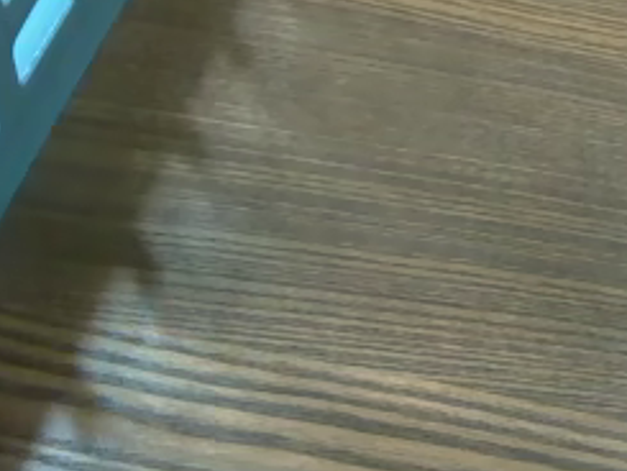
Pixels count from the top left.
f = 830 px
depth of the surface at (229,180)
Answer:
Approx. 23.0 cm
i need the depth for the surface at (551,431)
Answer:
Approx. 19.5 cm
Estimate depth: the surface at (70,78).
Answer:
Approx. 23.3 cm
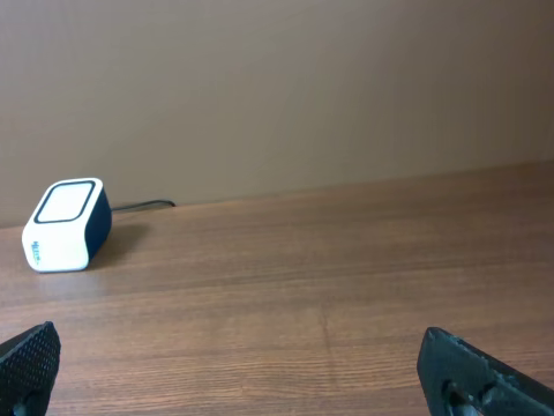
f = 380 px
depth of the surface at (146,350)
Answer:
Approx. 33.8 cm
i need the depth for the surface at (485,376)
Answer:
Approx. 7.5 cm
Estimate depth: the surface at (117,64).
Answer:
Approx. 52.8 cm
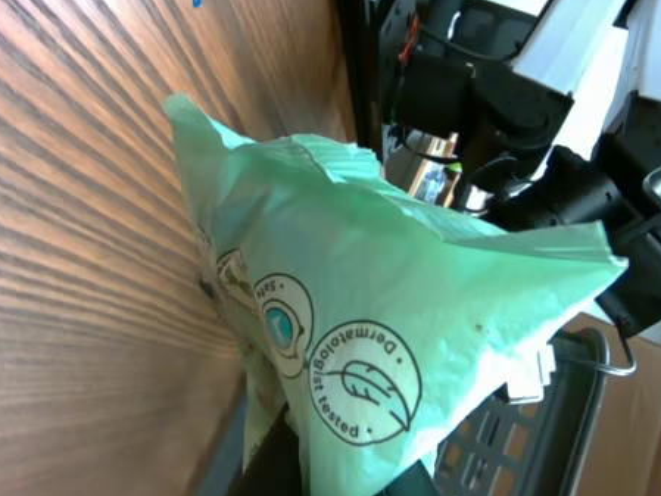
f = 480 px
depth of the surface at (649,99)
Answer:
Approx. 34.9 cm
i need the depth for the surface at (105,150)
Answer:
Approx. 16.9 cm
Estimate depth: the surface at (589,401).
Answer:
Approx. 36.7 cm
